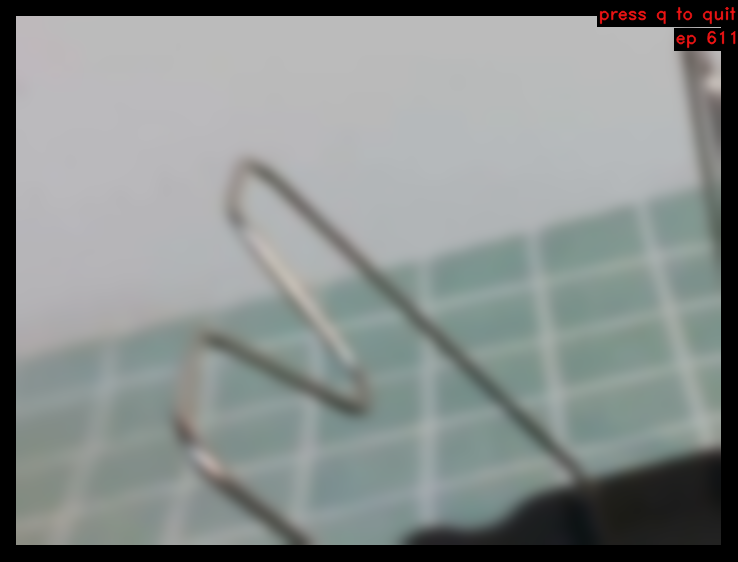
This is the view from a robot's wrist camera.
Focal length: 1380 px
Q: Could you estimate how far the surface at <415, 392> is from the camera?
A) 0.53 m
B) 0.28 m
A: A
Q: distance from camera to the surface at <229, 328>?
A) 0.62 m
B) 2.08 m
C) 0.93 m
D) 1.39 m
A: A
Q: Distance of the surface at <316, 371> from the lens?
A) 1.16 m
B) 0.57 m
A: B
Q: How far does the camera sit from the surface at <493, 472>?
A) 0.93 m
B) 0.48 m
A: B
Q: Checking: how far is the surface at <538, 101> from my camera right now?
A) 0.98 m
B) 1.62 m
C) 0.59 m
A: C
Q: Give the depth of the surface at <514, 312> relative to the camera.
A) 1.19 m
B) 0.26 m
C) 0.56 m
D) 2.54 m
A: C
